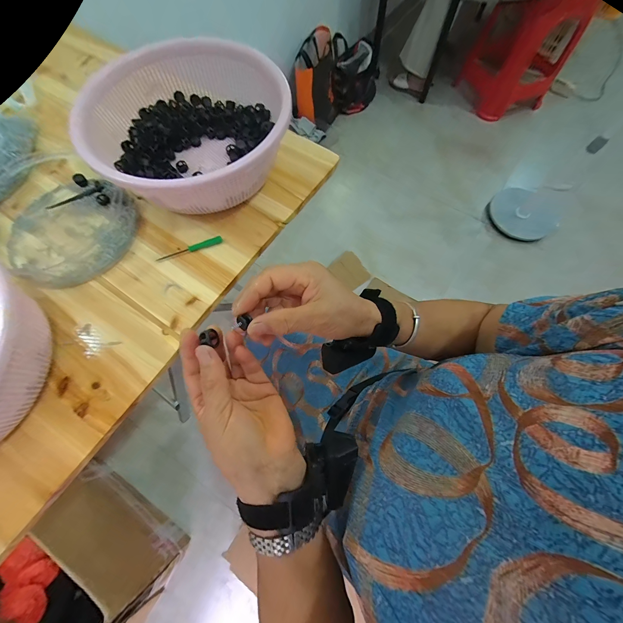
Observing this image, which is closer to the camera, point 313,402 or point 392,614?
point 392,614

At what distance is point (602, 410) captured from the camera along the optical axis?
156 millimetres

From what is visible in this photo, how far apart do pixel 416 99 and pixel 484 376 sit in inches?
79.61

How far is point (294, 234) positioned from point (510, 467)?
4.527ft

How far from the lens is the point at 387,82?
1.605 m

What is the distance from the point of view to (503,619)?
0.417 feet

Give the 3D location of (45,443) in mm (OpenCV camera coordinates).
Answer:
(-312, 154, 320)

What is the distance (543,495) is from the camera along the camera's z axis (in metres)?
0.144

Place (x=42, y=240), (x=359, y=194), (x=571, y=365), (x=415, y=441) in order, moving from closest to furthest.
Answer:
(x=571, y=365) → (x=415, y=441) → (x=42, y=240) → (x=359, y=194)

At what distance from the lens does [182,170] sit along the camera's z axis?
443 mm

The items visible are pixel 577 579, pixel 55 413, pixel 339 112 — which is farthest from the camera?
pixel 339 112

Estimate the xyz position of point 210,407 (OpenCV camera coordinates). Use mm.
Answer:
(-80, 76, 218)

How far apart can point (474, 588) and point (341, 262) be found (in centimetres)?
123.3

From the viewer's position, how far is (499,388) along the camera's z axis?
0.210 m

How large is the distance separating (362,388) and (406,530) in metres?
0.228

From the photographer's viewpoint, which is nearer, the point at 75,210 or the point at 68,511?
the point at 75,210

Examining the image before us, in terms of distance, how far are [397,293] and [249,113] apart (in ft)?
3.090

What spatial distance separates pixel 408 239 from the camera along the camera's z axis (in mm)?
1503

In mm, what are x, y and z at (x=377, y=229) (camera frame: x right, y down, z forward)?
(357, -444, 1484)

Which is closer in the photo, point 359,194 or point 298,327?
point 298,327

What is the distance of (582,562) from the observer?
11.8 cm

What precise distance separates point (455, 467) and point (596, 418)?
0.281 ft

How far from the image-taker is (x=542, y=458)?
0.515 feet
